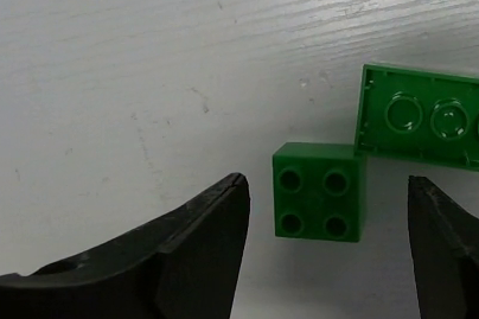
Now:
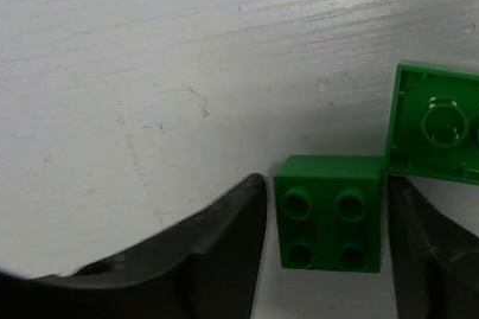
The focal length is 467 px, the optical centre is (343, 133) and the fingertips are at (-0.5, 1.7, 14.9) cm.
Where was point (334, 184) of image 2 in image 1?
[322, 163]
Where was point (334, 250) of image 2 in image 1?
[321, 220]
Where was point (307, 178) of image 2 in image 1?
[300, 158]
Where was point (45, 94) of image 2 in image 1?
[68, 94]
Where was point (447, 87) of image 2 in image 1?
[404, 83]
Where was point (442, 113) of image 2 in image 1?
[401, 104]
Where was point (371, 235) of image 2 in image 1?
[351, 207]
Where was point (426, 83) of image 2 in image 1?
[387, 80]
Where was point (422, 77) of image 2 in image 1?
[383, 75]
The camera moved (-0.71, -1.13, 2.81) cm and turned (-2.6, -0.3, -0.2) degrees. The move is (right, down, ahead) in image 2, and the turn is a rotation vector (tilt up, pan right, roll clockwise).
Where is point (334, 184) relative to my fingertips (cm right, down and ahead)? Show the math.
Match in image 1: (322, 163)
Lens distortion: small
Without the rotation = (322, 163) rotated by (2.6, 0.3, 0.2) degrees = (324, 142)
Parallax in y = 142 − 184 = -42 px
Pixels from centre = 142 − 133 = 9 px
Depth = (focal length × move down − pixels from centre × move ahead) ÷ parallax = (467 × (-1.13) − 9 × 2.81) ÷ (-42) = (-527.71 − 25.29) ÷ (-42) = -553 ÷ (-42) = 13.2 cm
Right of the camera = (x − centre x) × depth ÷ focal length = (334 − 343) × 13.2 ÷ 467 = -0.3 cm
Down from the camera = (y − centre y) × depth ÷ focal length = (184 − 133) × 13.2 ÷ 467 = 1.4 cm
From the fingertips = (right, down, depth) − fingertips = (-0.3, 1.4, 13.2) − (-0.5, 1.7, 14.9) = (0.2, -0.3, -1.7) cm
Between the fingers? maybe
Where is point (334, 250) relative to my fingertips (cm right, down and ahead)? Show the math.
Match in image 1: (321, 220)
Lens distortion: small
Without the rotation = (321, 220) rotated by (2.6, 0.3, 0.2) degrees = (323, 198)
Parallax in y = 198 − 250 = -52 px
Pixels from centre = 198 − 133 = 65 px
Depth = (focal length × move down − pixels from centre × move ahead) ÷ parallax = (467 × (-1.13) − 65 × 2.81) ÷ (-52) = (-527.71 − 182.65) ÷ (-52) = -710.36 ÷ (-52) = 13.7 cm
Right of the camera = (x − centre x) × depth ÷ focal length = (334 − 343) × 13.7 ÷ 467 = -0.3 cm
Down from the camera = (y − centre y) × depth ÷ focal length = (250 − 133) × 13.7 ÷ 467 = 3.4 cm
From the fingertips = (right, down, depth) − fingertips = (-0.3, 3.4, 13.7) − (-0.5, 1.7, 14.9) = (0.2, 1.7, -1.2) cm
Between the fingers? yes
